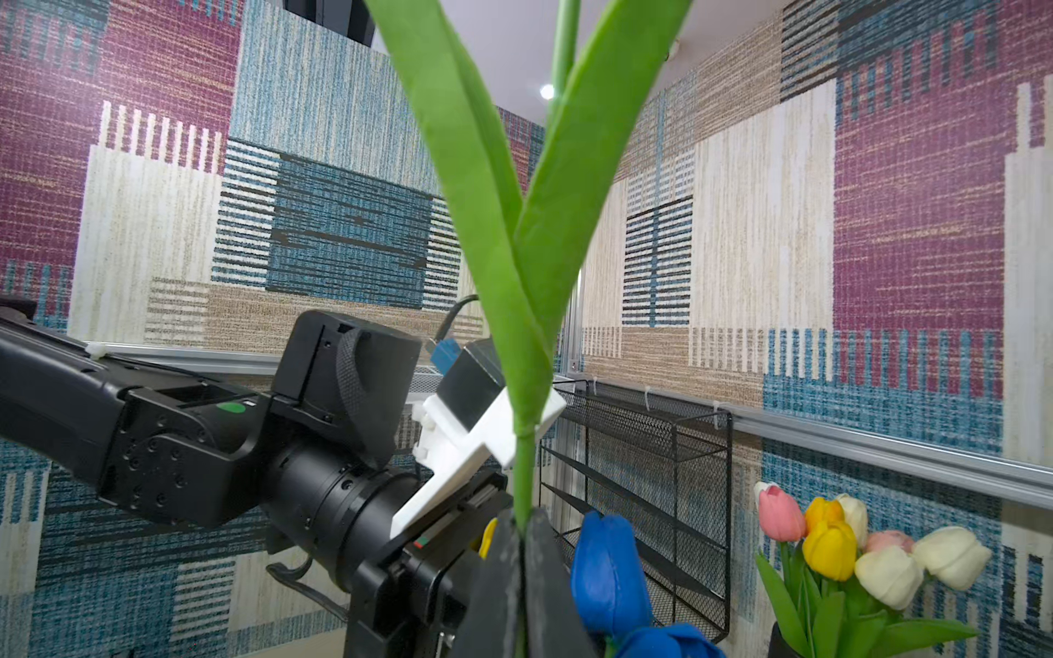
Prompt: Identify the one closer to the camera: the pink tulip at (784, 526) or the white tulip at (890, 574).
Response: That would be the white tulip.

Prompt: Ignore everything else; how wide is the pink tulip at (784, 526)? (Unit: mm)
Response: The pink tulip at (784, 526): about 38 mm.

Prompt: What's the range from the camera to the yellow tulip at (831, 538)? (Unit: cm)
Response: Maybe 31.0 cm.

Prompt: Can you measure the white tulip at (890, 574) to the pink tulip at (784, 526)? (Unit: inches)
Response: My estimate is 2.8 in.

